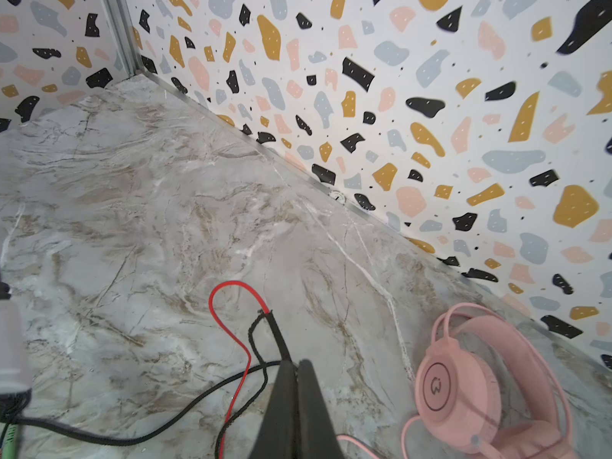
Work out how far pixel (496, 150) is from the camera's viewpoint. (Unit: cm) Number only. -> 36.5
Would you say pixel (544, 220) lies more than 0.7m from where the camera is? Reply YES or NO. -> NO.
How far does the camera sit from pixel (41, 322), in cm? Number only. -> 30.2
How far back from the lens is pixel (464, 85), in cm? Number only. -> 33.8
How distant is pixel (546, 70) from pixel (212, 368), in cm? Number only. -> 50.5
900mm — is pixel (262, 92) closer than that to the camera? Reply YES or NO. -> YES.
